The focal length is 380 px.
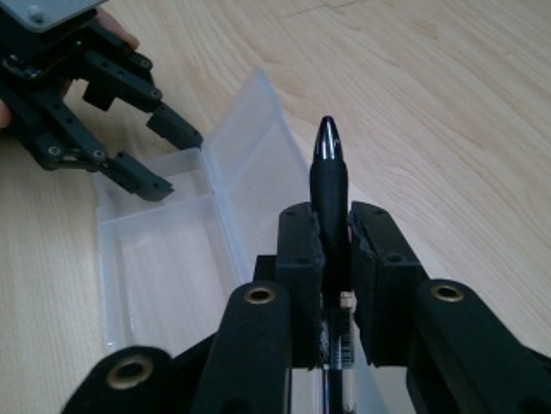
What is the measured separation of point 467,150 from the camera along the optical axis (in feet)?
0.917

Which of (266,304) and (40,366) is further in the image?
(40,366)

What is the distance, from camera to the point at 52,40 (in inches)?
8.39

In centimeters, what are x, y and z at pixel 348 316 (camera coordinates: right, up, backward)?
(1.8, -2.7, -9.1)

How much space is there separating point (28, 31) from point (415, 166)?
0.251m

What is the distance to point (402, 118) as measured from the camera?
0.986 feet

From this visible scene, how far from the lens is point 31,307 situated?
22.1cm

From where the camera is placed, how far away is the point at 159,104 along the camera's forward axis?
26.0 centimetres

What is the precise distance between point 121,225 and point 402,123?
22.2 centimetres

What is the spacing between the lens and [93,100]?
271 mm

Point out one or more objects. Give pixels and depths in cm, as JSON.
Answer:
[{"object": "box", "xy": [164, 266], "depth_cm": 23.3}, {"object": "pen", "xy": [329, 185], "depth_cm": 10.2}]

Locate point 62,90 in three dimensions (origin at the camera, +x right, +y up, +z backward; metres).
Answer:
(-0.137, 0.076, -0.252)

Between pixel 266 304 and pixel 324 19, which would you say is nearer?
pixel 266 304

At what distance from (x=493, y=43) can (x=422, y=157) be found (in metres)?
0.180

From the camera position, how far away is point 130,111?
31.1 centimetres

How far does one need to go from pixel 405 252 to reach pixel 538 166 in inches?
10.32

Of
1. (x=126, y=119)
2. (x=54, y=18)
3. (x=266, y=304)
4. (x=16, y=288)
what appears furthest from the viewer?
(x=126, y=119)

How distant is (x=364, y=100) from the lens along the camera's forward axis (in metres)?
0.312
